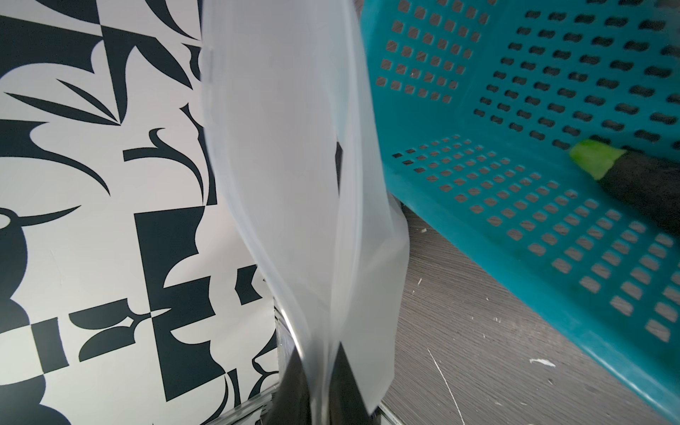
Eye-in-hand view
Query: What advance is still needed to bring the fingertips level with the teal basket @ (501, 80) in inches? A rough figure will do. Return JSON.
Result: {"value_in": 6}
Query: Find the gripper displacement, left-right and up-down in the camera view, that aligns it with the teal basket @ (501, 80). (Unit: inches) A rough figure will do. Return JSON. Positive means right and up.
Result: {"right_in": 5, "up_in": 4}
